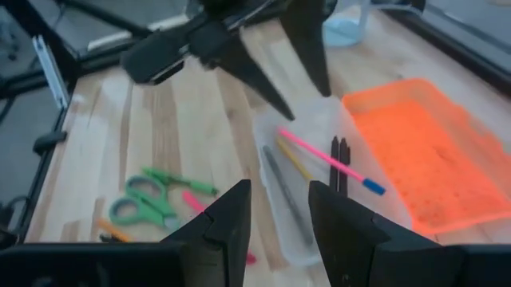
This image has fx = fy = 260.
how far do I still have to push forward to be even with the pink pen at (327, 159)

Roughly 21.1 cm ahead of the tips.

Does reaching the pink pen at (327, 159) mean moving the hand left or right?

Confirmed: right.

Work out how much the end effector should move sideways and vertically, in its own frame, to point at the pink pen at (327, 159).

It's 8.1 cm to the right and 7.8 cm down.

